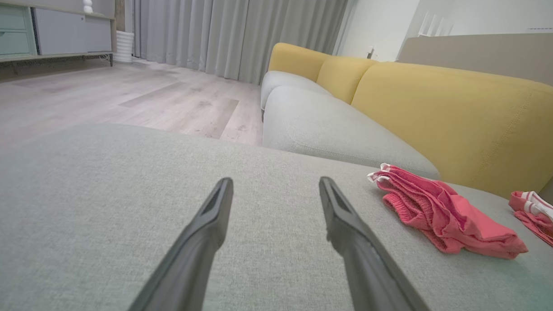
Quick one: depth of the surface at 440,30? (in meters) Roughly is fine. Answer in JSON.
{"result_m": 1.6}
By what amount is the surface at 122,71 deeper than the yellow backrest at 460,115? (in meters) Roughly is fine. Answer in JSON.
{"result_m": 1.5}
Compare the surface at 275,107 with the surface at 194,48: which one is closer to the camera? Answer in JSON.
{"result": "surface at 275,107"}
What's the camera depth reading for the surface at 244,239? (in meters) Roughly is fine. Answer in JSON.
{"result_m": 0.2}
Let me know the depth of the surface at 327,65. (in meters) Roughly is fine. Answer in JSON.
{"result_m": 2.4}
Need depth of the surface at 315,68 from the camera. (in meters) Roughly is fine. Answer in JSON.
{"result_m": 2.6}
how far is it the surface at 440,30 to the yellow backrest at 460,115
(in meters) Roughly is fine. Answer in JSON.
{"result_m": 1.2}
